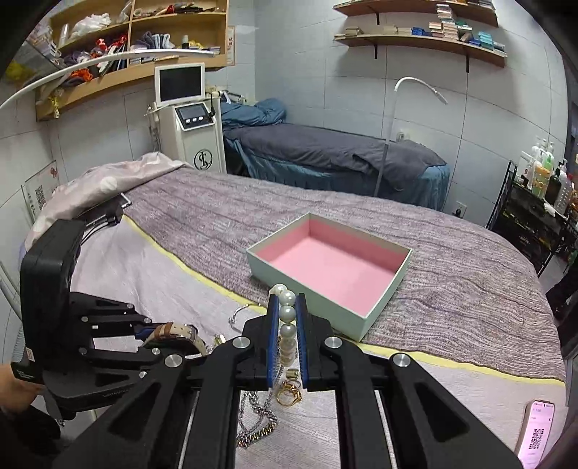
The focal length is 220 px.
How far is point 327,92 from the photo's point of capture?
5.096ft

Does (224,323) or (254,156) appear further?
(254,156)

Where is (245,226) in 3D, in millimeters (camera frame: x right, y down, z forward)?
(-93, -36, 468)

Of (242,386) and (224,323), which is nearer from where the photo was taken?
(242,386)

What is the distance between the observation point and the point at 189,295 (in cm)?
31.1

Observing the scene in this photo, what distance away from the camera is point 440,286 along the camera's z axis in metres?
0.269

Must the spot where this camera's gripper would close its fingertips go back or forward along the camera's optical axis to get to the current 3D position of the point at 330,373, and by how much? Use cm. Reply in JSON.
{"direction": "back", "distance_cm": 6.2}

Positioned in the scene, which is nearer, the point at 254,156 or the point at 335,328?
the point at 335,328

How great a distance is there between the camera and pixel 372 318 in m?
0.226

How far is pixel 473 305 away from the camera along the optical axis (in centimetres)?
24.4

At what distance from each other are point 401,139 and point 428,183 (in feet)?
2.323

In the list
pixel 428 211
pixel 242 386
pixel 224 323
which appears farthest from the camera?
pixel 428 211

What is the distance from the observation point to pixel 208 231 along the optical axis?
45.7 cm

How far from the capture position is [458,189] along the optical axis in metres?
1.078

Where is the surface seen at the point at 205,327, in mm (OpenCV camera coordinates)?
(-109, 110, 263)

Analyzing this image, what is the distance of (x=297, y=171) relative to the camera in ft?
3.789

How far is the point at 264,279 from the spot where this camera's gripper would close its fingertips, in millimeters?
197

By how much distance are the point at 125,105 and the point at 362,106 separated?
176.7 centimetres

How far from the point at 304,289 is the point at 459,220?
1.438 feet

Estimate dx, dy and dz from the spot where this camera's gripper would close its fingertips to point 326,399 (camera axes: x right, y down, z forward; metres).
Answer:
(0.036, 0.117, 0.047)

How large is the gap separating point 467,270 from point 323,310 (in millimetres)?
278

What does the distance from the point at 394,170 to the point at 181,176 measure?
32.39 inches

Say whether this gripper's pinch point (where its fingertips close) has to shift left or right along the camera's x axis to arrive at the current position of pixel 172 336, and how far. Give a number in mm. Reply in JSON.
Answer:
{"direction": "left", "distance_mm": 92}

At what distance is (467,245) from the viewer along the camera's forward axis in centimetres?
34.1

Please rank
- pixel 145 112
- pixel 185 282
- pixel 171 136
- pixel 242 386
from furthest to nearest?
pixel 145 112
pixel 171 136
pixel 185 282
pixel 242 386

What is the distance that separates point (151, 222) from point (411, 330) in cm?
58.9

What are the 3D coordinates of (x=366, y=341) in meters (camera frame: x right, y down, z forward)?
(0.091, 0.115, 0.229)
